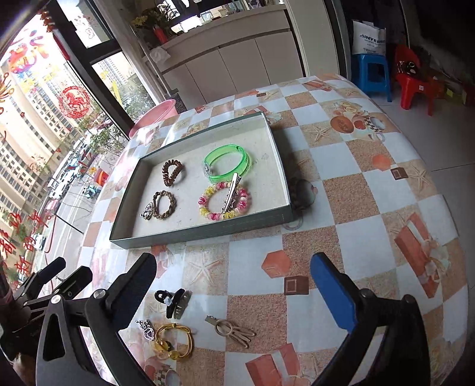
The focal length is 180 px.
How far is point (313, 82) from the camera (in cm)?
37.7
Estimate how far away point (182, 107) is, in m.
1.302
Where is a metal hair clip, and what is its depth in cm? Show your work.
Position in the image: (231, 194)
Edges: (225, 212), (238, 174)
Span in the image = √((238 − 225)² + (212 − 174)²) = 40 px
True span ≈ 5.5 cm
Depth = focal length × true span / span in the image = 180 × 5.5 / 40 = 24.8 cm
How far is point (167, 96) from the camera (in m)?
1.267
